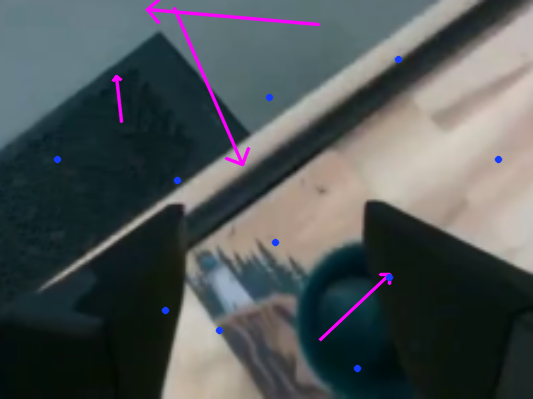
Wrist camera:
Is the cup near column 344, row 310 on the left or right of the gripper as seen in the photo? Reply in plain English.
Confirmed: right.
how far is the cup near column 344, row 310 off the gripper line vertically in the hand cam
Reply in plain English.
Should be 10.8 cm down.
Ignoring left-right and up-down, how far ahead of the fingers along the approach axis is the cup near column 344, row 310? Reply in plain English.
The cup near column 344, row 310 is 10.0 cm ahead.
